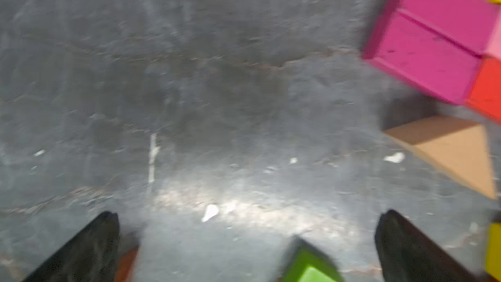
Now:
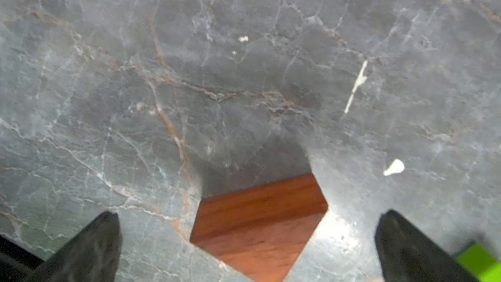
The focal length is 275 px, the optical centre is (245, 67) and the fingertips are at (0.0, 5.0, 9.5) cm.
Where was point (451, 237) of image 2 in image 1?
[280, 252]
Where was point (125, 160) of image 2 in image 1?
out of view
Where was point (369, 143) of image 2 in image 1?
[181, 200]
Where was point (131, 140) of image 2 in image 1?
out of view
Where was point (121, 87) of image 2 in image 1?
out of view
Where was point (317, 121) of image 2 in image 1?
[128, 199]
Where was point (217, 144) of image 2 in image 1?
[44, 252]
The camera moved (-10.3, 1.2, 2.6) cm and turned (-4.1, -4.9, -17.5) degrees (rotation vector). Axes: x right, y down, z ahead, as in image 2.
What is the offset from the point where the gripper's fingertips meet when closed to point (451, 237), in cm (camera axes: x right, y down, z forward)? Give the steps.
Match in image 1: (280, 252)
Lens distortion: small
Without the rotation = (280, 252) rotated by (4.1, 4.9, 17.5) degrees = (249, 231)
Shift in x = 249 − 451 = -202 px
Pixels from centre = 249 − 245 = 4 px
Depth = (focal length × move right − pixels from centre × move ahead) ÷ shift = (275 × (-10.3) − 4 × 2.6) ÷ (-202) = (-2832.5 − 10.4) ÷ (-202) = -2842.9 ÷ (-202) = 14.1 cm
Right of the camera ≈ 10.6 cm
Down from the camera ≈ 8.2 cm
From the fingertips = (right, down, depth) − fingertips = (10.6, 8.2, 14.1) − (0.0, 5.0, 9.5) = (10.6, 3.2, 4.6) cm
Would the fingertips close on that exact spot? no
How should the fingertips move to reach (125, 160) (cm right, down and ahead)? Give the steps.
Match in image 1: out of view, so can't triangulate
Depth by eye ≈ 13.9 cm
Right of the camera ≈ -6.1 cm
Down from the camera ≈ 4.4 cm
From the fingertips = (right, down, depth) − fingertips = (-6.1, 4.4, 13.9) − (0.0, 5.0, 9.5) = (-6.1, -0.6, 4.4) cm
Would the fingertips close on that exact spot? no
